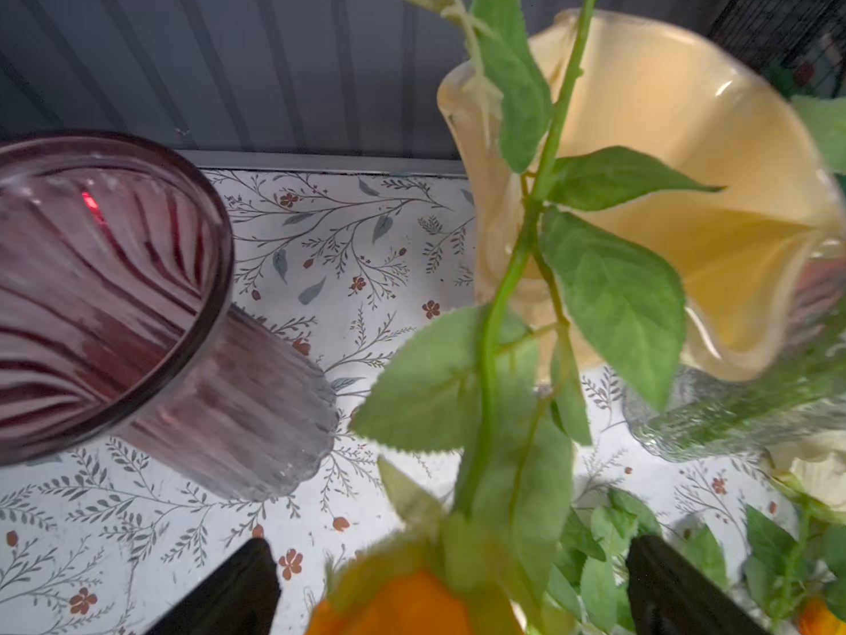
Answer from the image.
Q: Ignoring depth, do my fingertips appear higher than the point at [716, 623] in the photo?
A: yes
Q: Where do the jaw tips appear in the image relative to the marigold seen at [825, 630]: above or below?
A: above
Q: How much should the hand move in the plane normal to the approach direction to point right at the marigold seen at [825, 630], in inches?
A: 10.2 right, then 7.9 down
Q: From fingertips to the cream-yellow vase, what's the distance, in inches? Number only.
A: 7.4
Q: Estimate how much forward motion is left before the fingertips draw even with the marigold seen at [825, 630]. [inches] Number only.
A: 3.5
